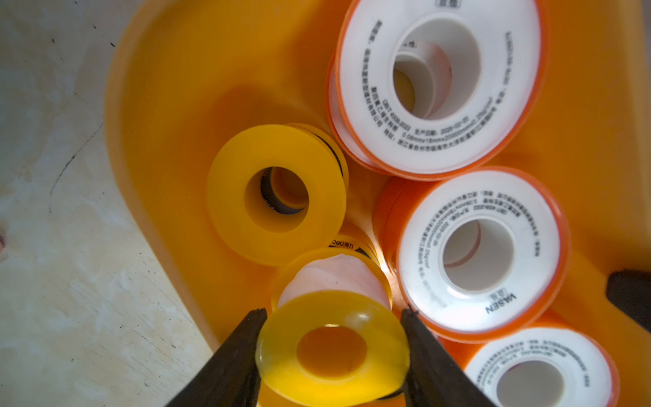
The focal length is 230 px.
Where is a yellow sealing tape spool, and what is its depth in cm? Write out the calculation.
Position in the image: (268, 236)
Edge pixels: (277, 124), (277, 265)
Apparent size = 265 - 124 = 141 px
True size: about 5.5 cm
Depth = focal length * true size / apparent size = 230 * 5.5 / 141 = 9.0 cm
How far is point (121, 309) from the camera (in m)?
0.155
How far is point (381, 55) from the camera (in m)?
0.078
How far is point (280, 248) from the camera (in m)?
0.098
